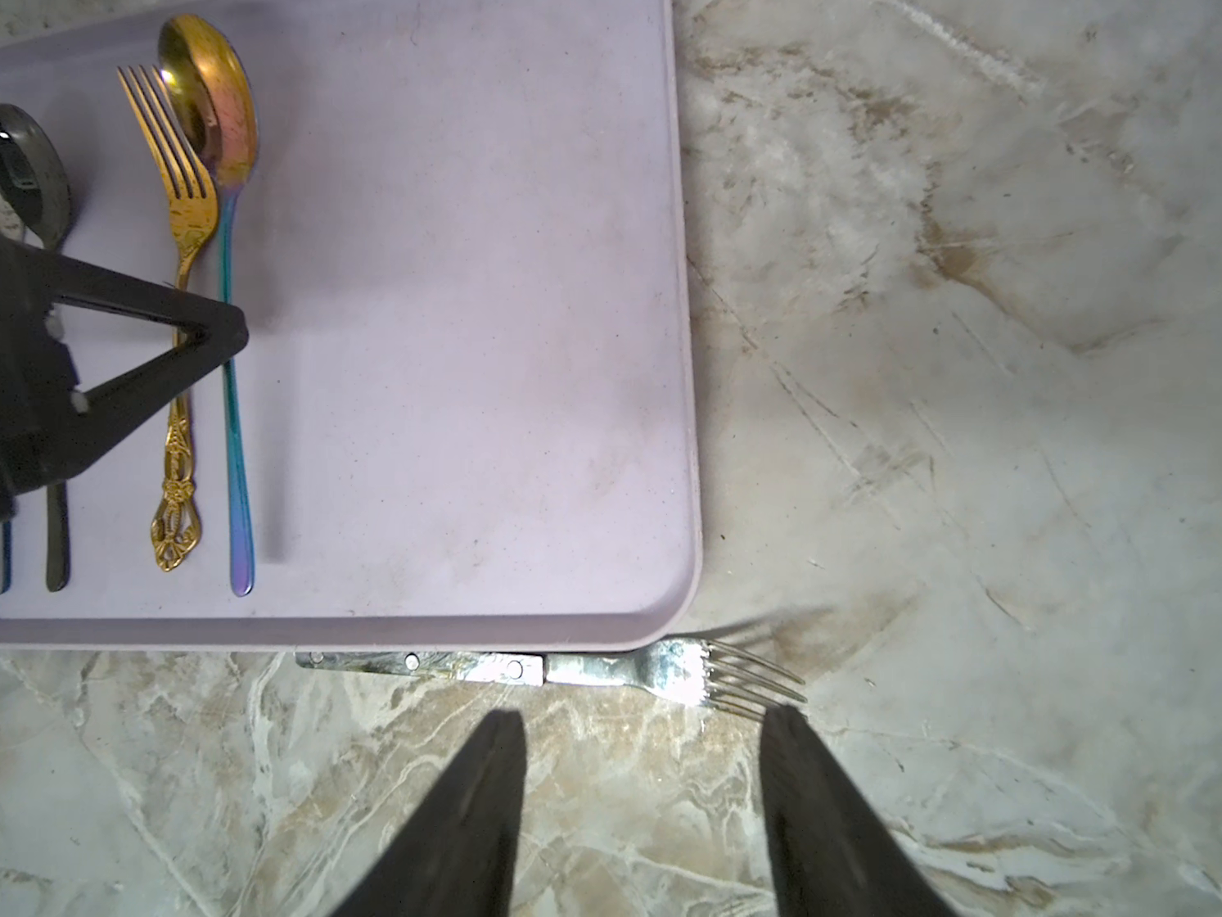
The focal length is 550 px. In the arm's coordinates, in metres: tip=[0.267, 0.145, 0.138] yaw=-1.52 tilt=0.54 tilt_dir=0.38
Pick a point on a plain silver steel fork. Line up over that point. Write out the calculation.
Plain silver steel fork: pixel (594, 669)
Where the gripper would land: (707, 575)
Gap right in the image ~ -0.046 m
Gap up in the image ~ -0.038 m
Image right, in the arm's axes = (cos(yaw), sin(yaw)) = (cos(-1.52), sin(-1.52)) = (0.051, -0.999)
Image up, in the arm's axes = (-sin(yaw), cos(yaw)) = (0.999, 0.051)
Move = gap right * image right + gap up * image up = -0.046 * (0.051, -0.999) + (-0.038) * (0.999, 0.051) = (-0.040, 0.044) m
Goal = tip + move = (0.267, 0.145) + (-0.040, 0.044) = (0.227, 0.189) m
Length of the move = sqrt((-0.040)**2 + 0.044**2) = 0.059 m
Already lined up (within 0.02 m)? 0.059 >= 0.02, so no
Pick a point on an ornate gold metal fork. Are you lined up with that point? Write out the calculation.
Ornate gold metal fork: pixel (190, 214)
Where the gripper would land: (707, 575)
Gap right in the image ~ -0.234 m
Gap up in the image ~ 0.145 m
Image right, in the arm's axes = (cos(yaw), sin(yaw)) = (cos(-1.52), sin(-1.52)) = (0.051, -0.999)
Image up, in the arm's axes = (-sin(yaw), cos(yaw)) = (0.999, 0.051)
Move = gap right * image right + gap up * image up = -0.234 * (0.051, -0.999) + 0.145 * (0.999, 0.051) = (0.133, 0.241) m
Goal = tip + move = (0.267, 0.145) + (0.133, 0.241) = (0.400, 0.386) m
Length of the move = sqrt(0.133**2 + 0.241**2) = 0.275 m
Lined up (within 0.02 m)? 0.275 >= 0.02, so no
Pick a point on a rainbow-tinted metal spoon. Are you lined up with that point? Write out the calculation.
Rainbow-tinted metal spoon: pixel (212, 95)
Where the gripper would land: (707, 575)
Gap right in the image ~ -0.184 m
Gap up in the image ~ 0.171 m
Image right, in the arm's axes = (cos(yaw), sin(yaw)) = (cos(-1.52), sin(-1.52)) = (0.051, -0.999)
Image up, in the arm's axes = (-sin(yaw), cos(yaw)) = (0.999, 0.051)
Move = gap right * image right + gap up * image up = -0.184 * (0.051, -0.999) + 0.171 * (0.999, 0.051) = (0.161, 0.193) m
Goal = tip + move = (0.267, 0.145) + (0.161, 0.193) = (0.428, 0.338) m
Length of the move = sqrt(0.161**2 + 0.193**2) = 0.251 m
Lined up (within 0.02 m)? 0.251 >= 0.02, so no
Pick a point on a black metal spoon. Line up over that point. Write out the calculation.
Black metal spoon: pixel (28, 164)
Where the gripper would land: (707, 575)
Gap right in the image ~ -0.303 m
Gap up in the image ~ 0.165 m
Image right, in the arm's axes = (cos(yaw), sin(yaw)) = (cos(-1.52), sin(-1.52)) = (0.051, -0.999)
Image up, in the arm's axes = (-sin(yaw), cos(yaw)) = (0.999, 0.051)
Move = gap right * image right + gap up * image up = -0.303 * (0.051, -0.999) + 0.165 * (0.999, 0.051) = (0.149, 0.311) m
Goal = tip + move = (0.267, 0.145) + (0.149, 0.311) = (0.416, 0.456) m
Length of the move = sqrt(0.149**2 + 0.311**2) = 0.345 m
Already lined up (within 0.02 m)? 0.345 >= 0.02, so no
